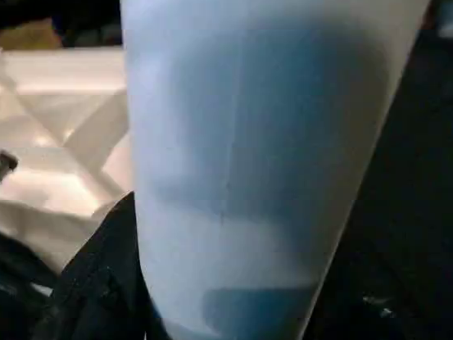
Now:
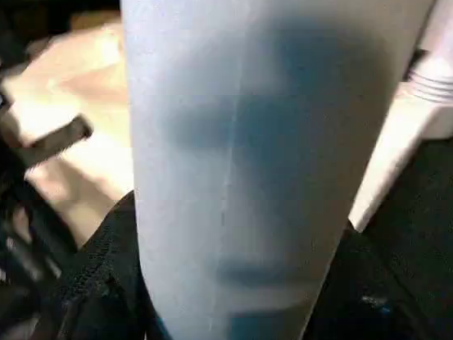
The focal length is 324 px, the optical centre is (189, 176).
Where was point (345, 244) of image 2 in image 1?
on the gripper
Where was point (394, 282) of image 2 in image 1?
on the gripper
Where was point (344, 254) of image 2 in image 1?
on the gripper
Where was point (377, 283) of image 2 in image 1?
on the gripper
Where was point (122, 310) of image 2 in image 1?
on the gripper
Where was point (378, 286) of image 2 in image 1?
on the gripper
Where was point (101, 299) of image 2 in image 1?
on the gripper
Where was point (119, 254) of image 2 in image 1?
on the gripper
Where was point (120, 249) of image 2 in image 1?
on the gripper
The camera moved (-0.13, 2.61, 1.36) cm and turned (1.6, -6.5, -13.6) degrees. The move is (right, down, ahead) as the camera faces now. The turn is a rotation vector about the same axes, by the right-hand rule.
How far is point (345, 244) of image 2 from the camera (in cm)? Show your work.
Match in image 1: it moves with the camera, so can't triangulate
Depth by eye ≈ 7.2 cm
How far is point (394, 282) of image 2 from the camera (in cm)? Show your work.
Match in image 1: it moves with the camera, so can't triangulate
Depth by eye ≈ 6.3 cm
